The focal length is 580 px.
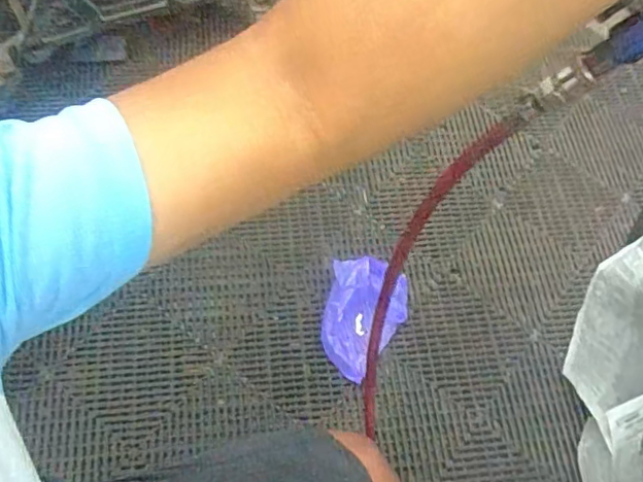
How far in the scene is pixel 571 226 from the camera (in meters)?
1.21

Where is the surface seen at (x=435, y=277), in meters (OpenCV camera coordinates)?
(0.215, 0.070, 1.104)

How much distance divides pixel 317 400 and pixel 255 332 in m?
0.16

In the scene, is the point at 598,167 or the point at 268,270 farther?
the point at 598,167

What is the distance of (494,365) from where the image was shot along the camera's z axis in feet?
3.39

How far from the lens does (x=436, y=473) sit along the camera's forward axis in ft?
3.06

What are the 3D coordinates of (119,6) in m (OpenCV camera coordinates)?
(-0.400, -0.462, 1.173)

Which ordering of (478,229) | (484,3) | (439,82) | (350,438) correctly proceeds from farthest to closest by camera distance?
(478,229) → (350,438) → (439,82) → (484,3)

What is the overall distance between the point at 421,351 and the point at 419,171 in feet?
1.25

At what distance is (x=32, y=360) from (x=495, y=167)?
3.071 ft

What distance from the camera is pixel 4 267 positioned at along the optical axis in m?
0.23

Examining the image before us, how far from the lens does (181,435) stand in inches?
36.54

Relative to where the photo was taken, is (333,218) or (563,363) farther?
(333,218)

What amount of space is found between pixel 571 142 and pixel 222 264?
2.579ft

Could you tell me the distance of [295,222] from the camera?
3.750ft

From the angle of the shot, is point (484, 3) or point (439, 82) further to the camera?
point (439, 82)

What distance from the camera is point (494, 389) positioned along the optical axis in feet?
3.32

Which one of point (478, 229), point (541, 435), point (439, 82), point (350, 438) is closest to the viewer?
point (439, 82)

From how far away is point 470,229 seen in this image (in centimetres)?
115.6

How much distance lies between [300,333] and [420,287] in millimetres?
243

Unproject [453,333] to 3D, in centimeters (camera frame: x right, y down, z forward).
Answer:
(24.1, 16.9, 106.3)

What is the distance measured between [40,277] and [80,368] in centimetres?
80.6

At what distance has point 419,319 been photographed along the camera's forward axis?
1062mm
